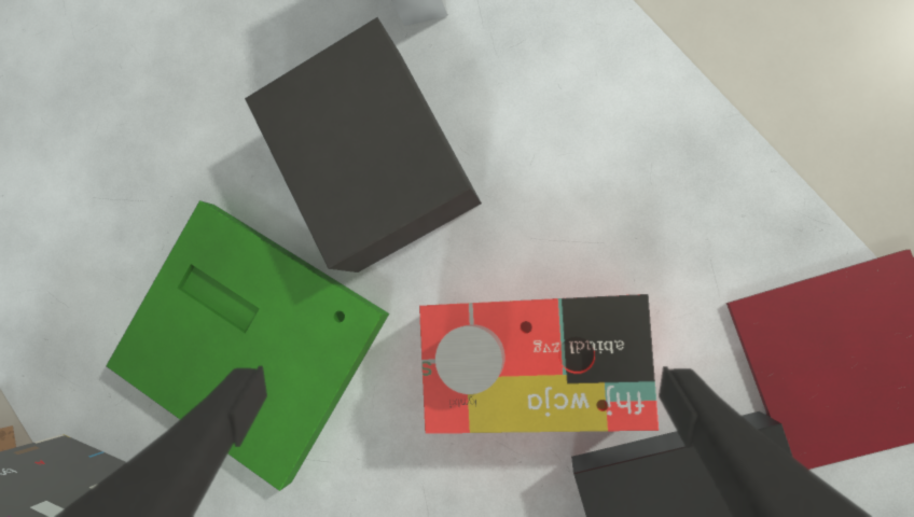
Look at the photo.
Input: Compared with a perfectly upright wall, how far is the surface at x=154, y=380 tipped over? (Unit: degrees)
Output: 90°
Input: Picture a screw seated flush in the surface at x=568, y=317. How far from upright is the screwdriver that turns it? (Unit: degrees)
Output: 0°
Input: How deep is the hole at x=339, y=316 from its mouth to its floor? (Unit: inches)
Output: 0.2 inches
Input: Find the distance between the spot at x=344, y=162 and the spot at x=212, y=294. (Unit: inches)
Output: 4.2 inches
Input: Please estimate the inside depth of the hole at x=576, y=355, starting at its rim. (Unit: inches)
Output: 0.2 inches
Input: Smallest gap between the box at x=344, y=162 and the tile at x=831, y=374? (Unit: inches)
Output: 4.9 inches
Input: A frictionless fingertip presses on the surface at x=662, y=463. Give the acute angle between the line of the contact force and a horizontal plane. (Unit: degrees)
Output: 90°
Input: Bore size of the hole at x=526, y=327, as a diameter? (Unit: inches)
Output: 0.2 inches
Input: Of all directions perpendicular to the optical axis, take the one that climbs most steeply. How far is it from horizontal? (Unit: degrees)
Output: 10°
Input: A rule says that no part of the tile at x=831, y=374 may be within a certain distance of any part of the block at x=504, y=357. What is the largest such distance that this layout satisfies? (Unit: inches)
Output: 1.6 inches
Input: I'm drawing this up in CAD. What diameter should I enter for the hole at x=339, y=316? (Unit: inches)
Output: 0.2 inches
